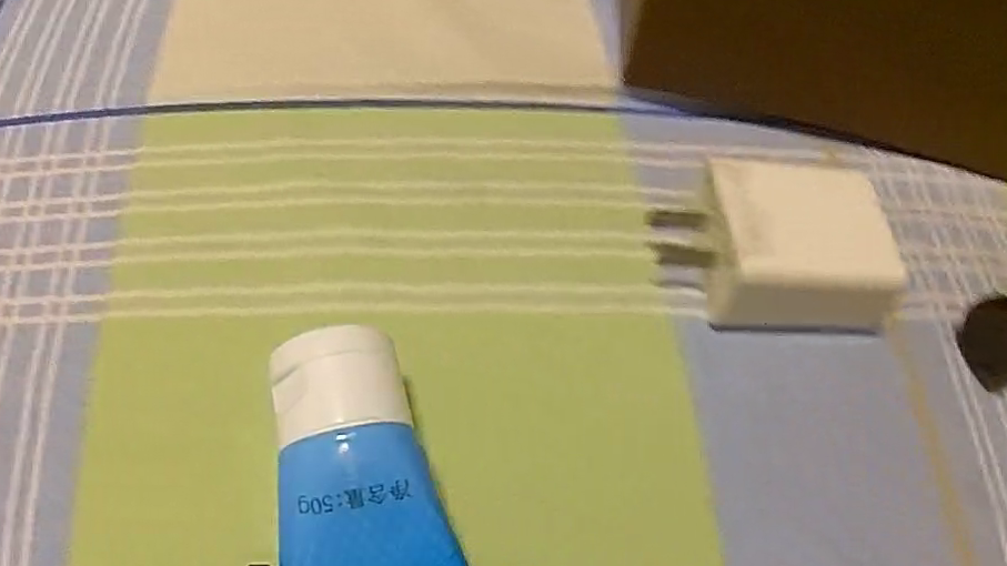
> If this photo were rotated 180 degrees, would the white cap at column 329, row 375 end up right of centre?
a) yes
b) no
a
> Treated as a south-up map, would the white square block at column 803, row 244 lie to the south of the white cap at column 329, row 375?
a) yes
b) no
a
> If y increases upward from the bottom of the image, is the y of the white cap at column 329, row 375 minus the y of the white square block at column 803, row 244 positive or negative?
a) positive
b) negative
b
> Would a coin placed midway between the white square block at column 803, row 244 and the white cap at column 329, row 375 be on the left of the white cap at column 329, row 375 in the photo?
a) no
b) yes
a
